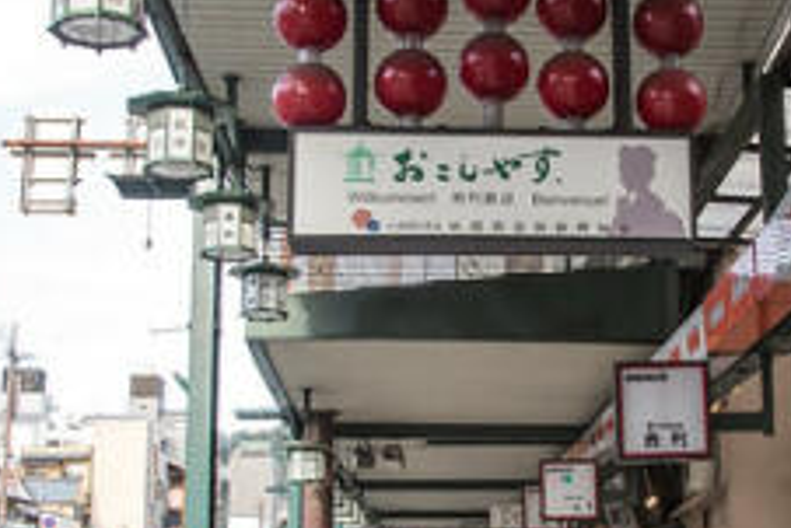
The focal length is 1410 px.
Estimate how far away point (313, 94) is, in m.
6.07
